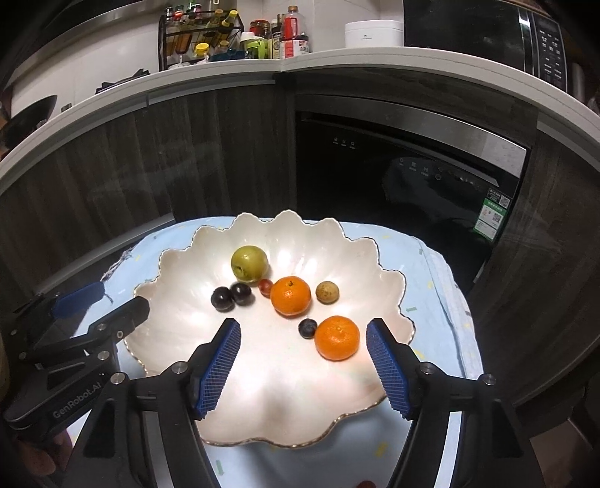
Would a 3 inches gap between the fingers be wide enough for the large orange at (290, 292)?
Yes.
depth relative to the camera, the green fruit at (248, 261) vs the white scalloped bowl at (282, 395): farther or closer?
Farther.
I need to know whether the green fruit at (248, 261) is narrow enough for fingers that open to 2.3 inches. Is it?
Yes.
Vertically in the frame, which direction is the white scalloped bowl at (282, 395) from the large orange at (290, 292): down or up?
Down.
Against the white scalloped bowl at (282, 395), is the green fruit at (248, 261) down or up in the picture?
Up.
